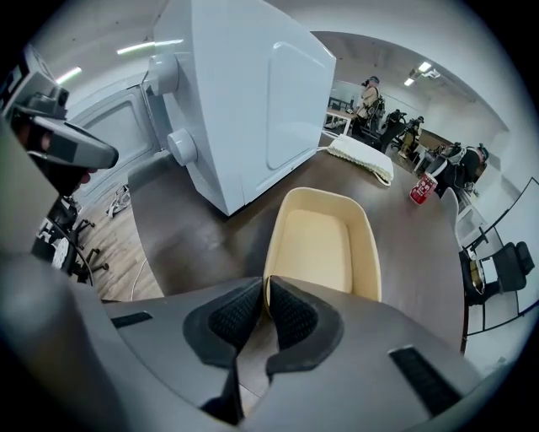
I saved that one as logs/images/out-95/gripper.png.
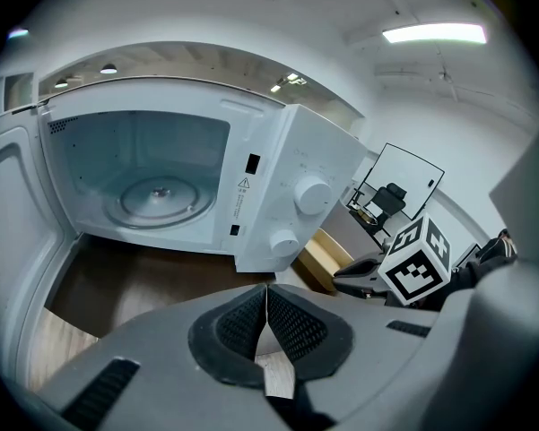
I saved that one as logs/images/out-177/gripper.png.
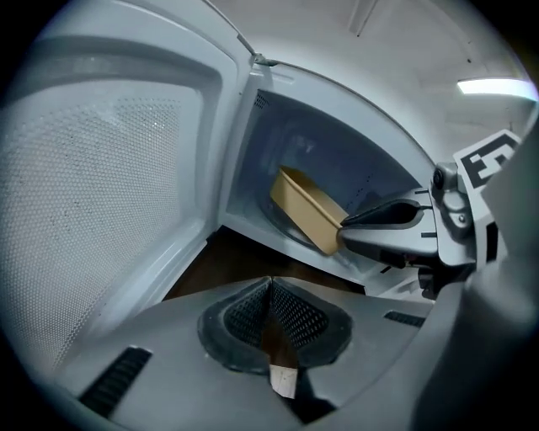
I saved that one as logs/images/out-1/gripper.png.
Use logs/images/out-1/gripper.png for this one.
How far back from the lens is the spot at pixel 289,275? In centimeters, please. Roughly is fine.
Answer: 21 cm
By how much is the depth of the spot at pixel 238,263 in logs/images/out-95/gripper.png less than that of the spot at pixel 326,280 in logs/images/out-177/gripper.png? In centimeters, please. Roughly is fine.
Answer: 11 cm
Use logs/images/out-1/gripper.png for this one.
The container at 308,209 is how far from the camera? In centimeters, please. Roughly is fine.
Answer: 16 cm
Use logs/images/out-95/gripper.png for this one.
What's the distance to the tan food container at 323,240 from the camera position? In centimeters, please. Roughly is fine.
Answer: 16 cm
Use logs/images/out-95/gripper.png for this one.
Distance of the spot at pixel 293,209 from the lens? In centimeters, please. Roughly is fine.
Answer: 19 cm
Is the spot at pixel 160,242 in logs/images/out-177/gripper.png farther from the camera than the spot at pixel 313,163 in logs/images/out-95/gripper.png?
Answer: nope
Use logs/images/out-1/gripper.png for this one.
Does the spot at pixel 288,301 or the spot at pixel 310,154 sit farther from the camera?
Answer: the spot at pixel 310,154
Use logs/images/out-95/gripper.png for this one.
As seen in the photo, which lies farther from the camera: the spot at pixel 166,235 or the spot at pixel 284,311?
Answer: the spot at pixel 166,235
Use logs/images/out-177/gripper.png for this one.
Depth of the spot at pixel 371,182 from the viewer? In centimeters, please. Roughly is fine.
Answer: 231 cm
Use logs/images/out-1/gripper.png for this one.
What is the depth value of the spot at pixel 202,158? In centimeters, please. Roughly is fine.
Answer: 11 cm
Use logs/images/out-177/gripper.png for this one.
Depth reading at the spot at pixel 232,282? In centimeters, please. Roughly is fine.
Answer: 22 cm
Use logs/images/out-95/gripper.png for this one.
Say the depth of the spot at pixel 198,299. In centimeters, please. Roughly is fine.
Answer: 6 cm
